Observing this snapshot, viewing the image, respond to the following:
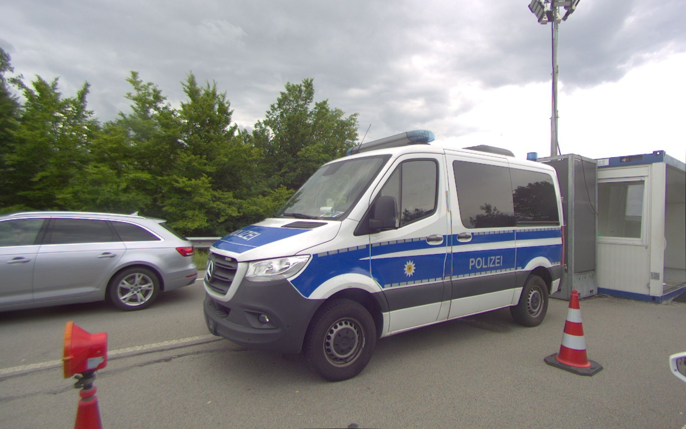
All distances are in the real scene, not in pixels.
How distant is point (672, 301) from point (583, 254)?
1.58 m

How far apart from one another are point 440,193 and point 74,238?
200 inches

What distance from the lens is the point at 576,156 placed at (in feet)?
22.5

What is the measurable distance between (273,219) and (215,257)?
69cm

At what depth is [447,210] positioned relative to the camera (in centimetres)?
399

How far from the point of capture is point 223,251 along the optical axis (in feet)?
10.6

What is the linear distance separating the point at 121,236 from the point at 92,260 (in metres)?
0.47

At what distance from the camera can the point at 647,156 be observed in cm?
676

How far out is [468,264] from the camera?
4180 mm

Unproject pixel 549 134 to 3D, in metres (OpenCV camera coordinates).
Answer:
(4.35, -1.69, 7.49)

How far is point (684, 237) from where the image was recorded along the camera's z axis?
35.3 feet

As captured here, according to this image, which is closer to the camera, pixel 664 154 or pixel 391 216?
pixel 391 216

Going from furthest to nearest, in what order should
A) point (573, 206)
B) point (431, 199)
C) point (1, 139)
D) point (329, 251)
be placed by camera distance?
point (1, 139) → point (573, 206) → point (431, 199) → point (329, 251)

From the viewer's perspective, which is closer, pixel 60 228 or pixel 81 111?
pixel 60 228

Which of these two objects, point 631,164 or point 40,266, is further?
point 631,164

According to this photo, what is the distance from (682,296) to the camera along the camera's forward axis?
696cm

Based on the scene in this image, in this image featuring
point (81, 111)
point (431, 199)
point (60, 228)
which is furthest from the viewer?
point (81, 111)

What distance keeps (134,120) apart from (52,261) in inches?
441

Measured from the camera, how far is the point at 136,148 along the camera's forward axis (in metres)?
14.0

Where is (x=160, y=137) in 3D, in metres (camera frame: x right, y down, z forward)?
(-7.74, -3.20, 14.68)

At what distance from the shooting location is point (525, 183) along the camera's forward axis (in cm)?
530

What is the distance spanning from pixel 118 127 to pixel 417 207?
13688 mm

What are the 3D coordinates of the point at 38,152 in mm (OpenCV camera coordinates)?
(-10883, -2186, 12456)
